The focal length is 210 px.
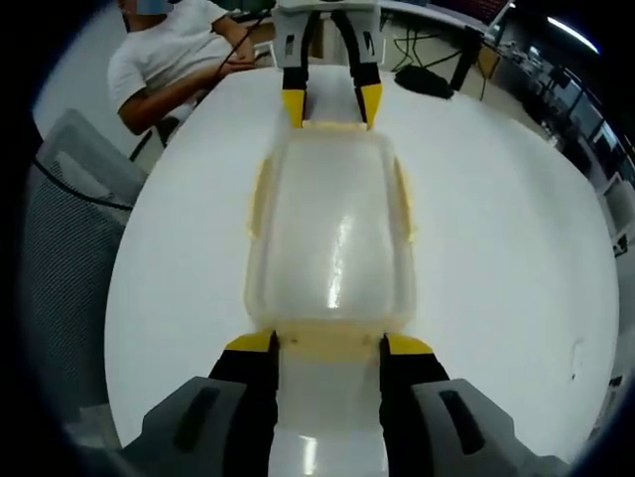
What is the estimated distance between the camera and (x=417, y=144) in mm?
188

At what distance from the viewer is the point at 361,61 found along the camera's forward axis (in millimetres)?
132

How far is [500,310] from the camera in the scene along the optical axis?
12.3 cm

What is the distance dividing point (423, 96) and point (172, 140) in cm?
36.3

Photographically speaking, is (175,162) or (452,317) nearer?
(452,317)

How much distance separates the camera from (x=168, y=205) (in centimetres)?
16.1

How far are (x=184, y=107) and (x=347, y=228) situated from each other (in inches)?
22.07

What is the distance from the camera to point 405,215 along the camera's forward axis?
0.147 metres

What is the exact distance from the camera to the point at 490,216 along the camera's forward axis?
15.6 centimetres

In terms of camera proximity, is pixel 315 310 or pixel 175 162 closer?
pixel 315 310

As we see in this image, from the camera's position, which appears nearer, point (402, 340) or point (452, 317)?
point (402, 340)

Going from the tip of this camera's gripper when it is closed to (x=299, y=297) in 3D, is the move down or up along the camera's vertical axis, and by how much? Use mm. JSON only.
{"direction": "up", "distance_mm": 20}

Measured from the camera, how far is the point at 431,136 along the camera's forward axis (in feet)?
0.640

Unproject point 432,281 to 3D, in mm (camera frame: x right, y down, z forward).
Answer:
(75, 29, 135)

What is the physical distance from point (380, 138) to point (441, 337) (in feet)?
0.603

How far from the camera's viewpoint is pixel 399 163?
17.0cm

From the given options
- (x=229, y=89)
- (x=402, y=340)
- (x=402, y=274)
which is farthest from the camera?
(x=229, y=89)

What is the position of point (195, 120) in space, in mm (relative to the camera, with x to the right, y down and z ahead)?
(-180, -167, 215)

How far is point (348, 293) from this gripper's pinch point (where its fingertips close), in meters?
0.022

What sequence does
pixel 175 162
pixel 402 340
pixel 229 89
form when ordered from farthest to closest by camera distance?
pixel 229 89 → pixel 175 162 → pixel 402 340

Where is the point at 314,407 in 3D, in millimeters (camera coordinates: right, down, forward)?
(-8, 106, 103)

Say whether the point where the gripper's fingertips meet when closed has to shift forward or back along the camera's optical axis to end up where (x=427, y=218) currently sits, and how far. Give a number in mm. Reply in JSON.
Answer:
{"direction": "forward", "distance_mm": 26}

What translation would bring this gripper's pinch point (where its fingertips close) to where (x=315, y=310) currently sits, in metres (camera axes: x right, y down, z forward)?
(-0.018, -0.012, -0.002)

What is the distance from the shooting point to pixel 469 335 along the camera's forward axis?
0.118 m

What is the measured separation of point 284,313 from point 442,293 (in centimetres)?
11.0

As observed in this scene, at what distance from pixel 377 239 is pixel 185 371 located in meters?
0.174

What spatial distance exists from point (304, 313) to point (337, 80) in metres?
0.305
